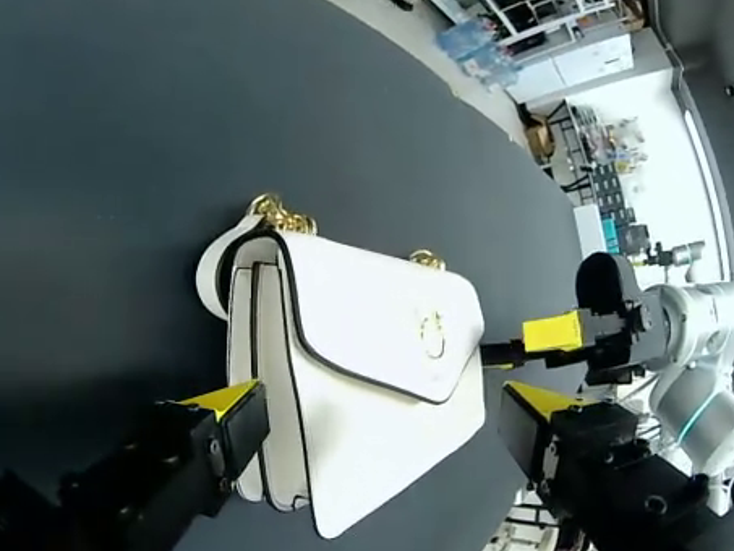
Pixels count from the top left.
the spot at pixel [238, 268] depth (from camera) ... 6.4 in
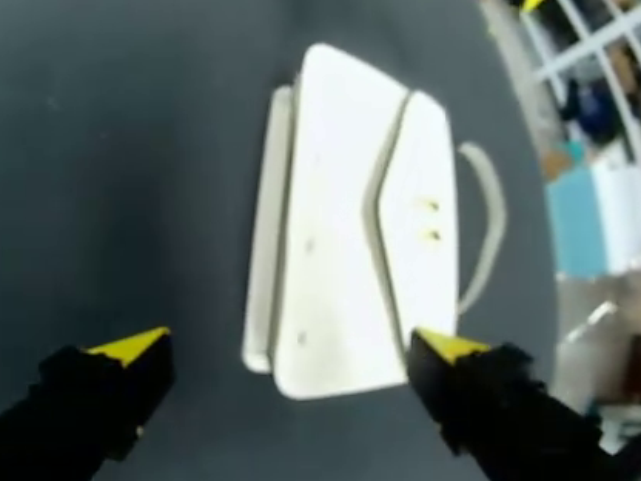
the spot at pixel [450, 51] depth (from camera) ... 13.4 in
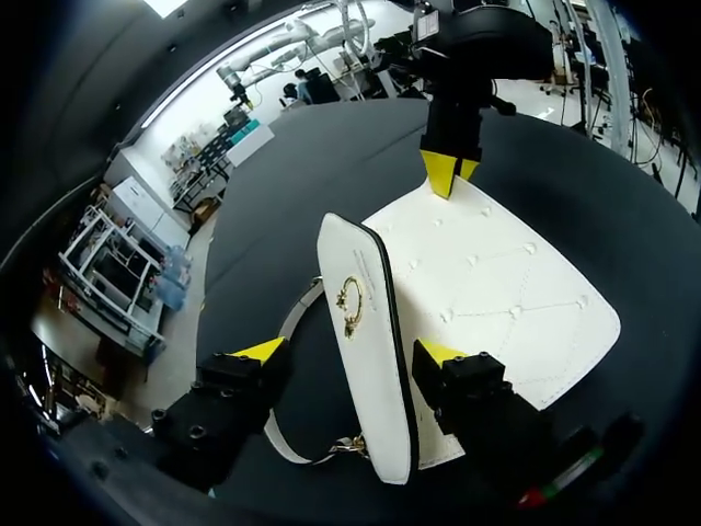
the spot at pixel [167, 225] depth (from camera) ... 134.1 in
